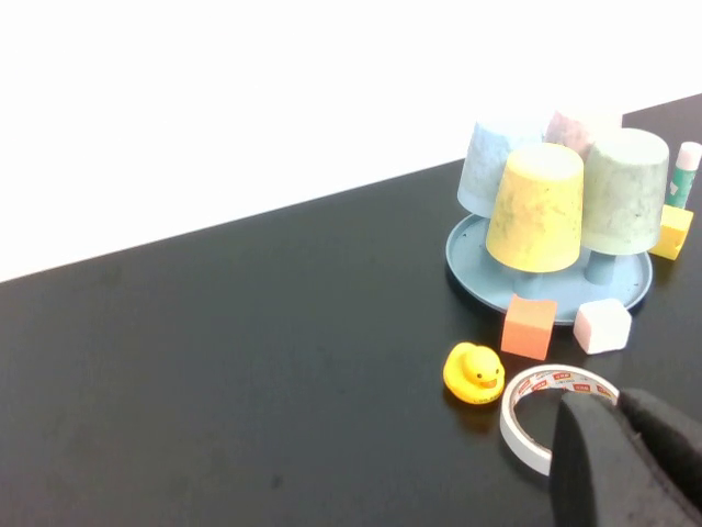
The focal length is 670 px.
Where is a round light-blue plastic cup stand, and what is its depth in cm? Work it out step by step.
Pixel: (480, 275)
Edges: (445, 254), (643, 297)
Size in pixels = sqrt((643 - 445)^2 + (297 - 254)^2) = 203 px
True size ≈ 18.4 cm
Distance = focal length * true size / size in pixels = 670 * 18.4 / 203 = 60.7 cm
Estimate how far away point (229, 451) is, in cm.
47.2
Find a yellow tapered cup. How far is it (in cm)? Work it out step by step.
Pixel: (534, 230)
Edges: (531, 271), (540, 144)
Size in pixels = sqrt((540 - 531)^2 + (271 - 144)^2) = 127 px
True size ≈ 10.8 cm
Distance = focal length * true size / size in pixels = 670 * 10.8 / 127 = 57.0 cm
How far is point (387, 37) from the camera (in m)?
0.688
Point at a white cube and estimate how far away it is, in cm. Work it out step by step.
Pixel: (603, 321)
Edges: (598, 301), (607, 350)
Size in pixels = sqrt((607 - 598)^2 + (350 - 301)^2) = 50 px
True size ≈ 4.1 cm
Distance = focal length * true size / size in pixels = 670 * 4.1 / 50 = 54.9 cm
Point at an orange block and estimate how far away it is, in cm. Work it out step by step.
Pixel: (530, 318)
Edges: (522, 355), (534, 300)
Size in pixels = sqrt((534 - 522)^2 + (355 - 300)^2) = 56 px
True size ≈ 4.8 cm
Distance = focal length * true size / size in pixels = 670 * 4.8 / 56 = 57.4 cm
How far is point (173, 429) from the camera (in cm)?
48.6
